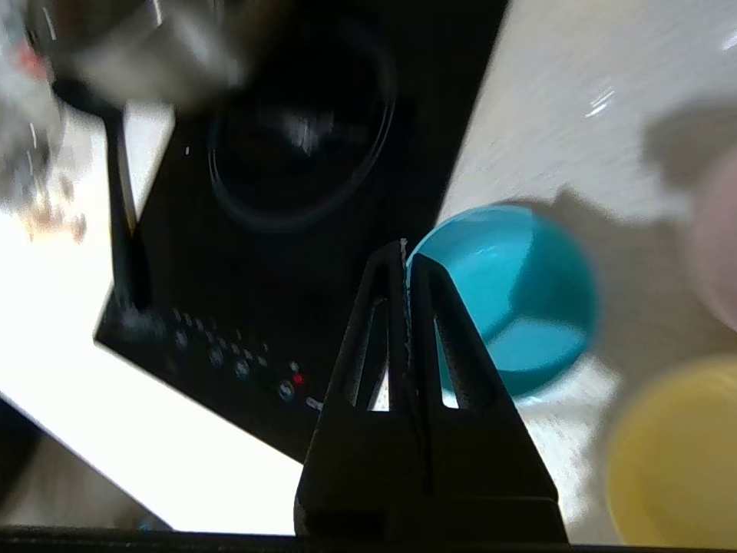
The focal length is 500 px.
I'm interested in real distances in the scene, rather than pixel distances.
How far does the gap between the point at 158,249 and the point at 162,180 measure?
0.233 feet

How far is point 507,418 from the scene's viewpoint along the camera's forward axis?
0.082m

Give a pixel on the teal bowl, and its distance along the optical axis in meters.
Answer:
[514, 296], 0.304 meters

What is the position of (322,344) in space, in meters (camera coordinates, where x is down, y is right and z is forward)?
(0.051, -0.036, 0.374)

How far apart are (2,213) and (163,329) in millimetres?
325

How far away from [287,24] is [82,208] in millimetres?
300

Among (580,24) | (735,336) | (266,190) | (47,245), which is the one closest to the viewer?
(735,336)

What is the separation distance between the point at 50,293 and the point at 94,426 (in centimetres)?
16.7

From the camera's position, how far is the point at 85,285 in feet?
1.658

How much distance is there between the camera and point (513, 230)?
0.986 feet

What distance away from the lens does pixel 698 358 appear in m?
0.274

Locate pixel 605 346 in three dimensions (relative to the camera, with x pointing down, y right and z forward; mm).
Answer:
(41, 140, 297)

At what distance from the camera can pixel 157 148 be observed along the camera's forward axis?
49.9 centimetres

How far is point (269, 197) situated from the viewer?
1.395 ft

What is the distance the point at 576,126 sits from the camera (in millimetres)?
330

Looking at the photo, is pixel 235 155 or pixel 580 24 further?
pixel 235 155

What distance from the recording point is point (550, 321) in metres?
0.290

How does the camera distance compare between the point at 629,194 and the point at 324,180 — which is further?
the point at 324,180
